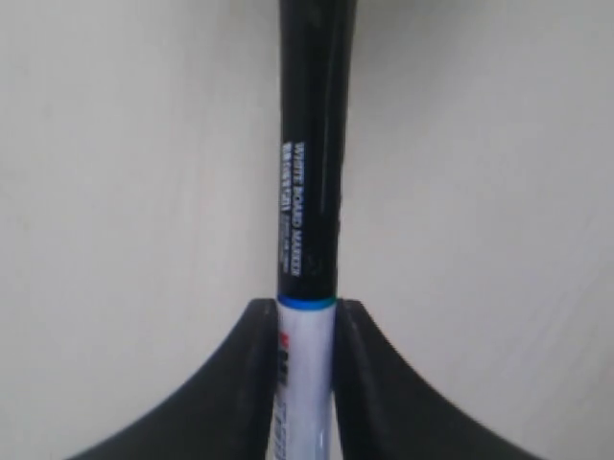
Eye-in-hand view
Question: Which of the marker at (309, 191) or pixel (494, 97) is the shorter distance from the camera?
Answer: the marker at (309, 191)

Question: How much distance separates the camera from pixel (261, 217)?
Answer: 16.7 cm

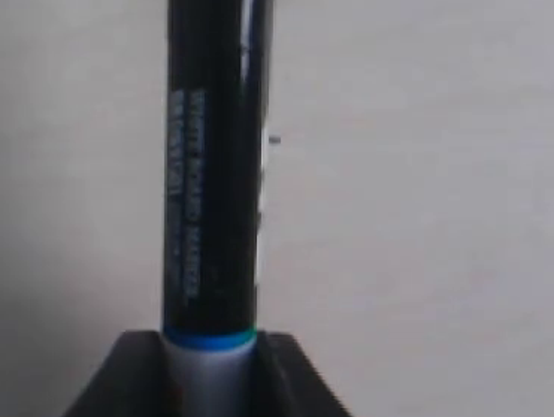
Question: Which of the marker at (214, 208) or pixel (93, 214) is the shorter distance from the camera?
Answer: the marker at (214, 208)

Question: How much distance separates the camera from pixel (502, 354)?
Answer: 15.7 cm

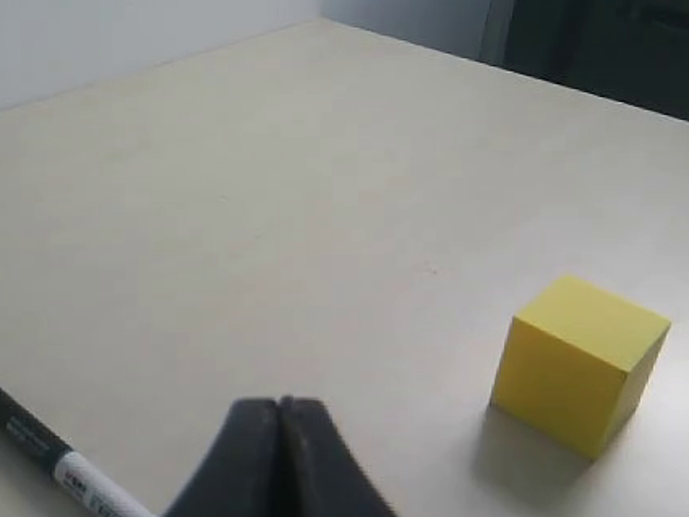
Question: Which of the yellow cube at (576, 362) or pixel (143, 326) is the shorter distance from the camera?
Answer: the yellow cube at (576, 362)

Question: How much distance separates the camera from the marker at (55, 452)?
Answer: 36.1 cm

